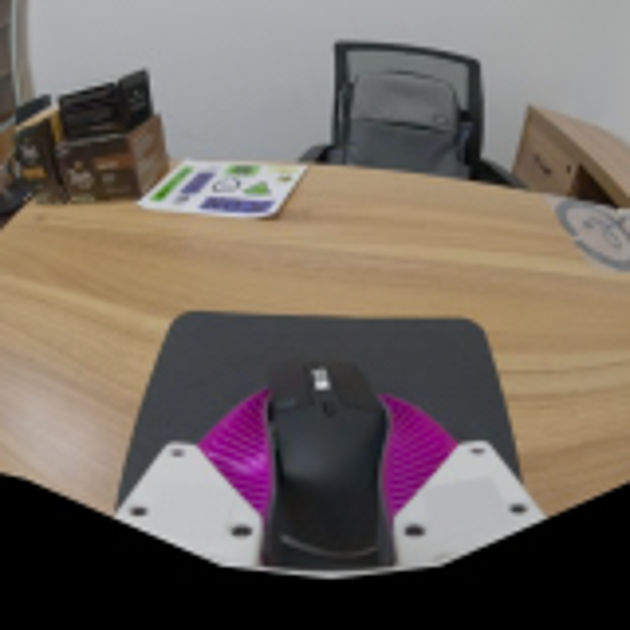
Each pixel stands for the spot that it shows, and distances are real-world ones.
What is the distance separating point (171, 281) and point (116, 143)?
0.21 meters

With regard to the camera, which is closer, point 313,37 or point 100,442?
point 100,442

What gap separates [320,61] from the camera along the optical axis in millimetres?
1207

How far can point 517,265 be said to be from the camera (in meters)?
0.32

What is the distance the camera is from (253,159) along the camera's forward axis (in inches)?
63.92

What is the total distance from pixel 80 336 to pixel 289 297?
199 mm

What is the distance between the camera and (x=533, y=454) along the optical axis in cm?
19.2

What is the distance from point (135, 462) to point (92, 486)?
4.4cm

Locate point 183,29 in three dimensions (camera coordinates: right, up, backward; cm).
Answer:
(-66.7, 132.3, -112.1)

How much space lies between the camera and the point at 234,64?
49.60 inches

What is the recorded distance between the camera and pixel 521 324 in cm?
26.8

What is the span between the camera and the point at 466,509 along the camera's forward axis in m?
0.07

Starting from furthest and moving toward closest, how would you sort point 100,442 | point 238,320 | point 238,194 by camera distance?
point 238,194, point 238,320, point 100,442

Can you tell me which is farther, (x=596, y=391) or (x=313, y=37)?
(x=313, y=37)

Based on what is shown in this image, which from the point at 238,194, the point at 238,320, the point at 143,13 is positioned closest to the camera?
the point at 238,320

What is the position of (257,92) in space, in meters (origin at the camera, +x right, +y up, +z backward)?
(-0.283, 1.025, -1.355)

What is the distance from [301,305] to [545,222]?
34.9 centimetres

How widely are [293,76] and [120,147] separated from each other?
1276 mm

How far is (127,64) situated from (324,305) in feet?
6.28

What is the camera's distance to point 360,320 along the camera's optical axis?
0.28 meters

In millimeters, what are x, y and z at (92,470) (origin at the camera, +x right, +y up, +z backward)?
(-156, -116, -184)

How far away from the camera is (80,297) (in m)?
0.29

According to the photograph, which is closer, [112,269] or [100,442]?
[100,442]
